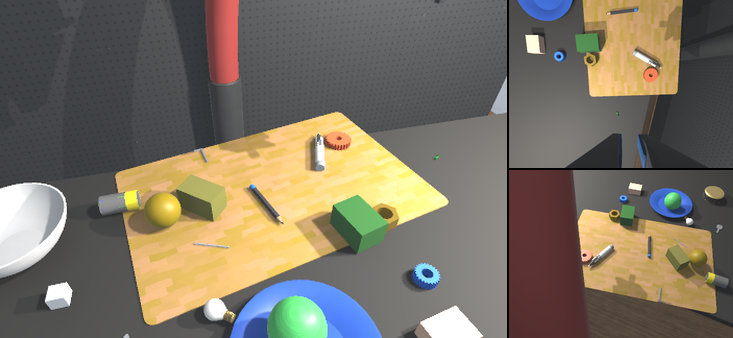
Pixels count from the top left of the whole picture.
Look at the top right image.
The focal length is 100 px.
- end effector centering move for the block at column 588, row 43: 10.8 centimeters left and 15.0 centimeters up
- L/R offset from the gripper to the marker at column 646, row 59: 8.0 centimeters right
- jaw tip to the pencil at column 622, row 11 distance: 37.9 centimeters
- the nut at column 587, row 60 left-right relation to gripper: Left
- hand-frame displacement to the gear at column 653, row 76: 10.9 centimeters right, 4.6 centimeters up and 28.4 centimeters forward
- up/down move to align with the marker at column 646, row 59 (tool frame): 10.4 centimeters up
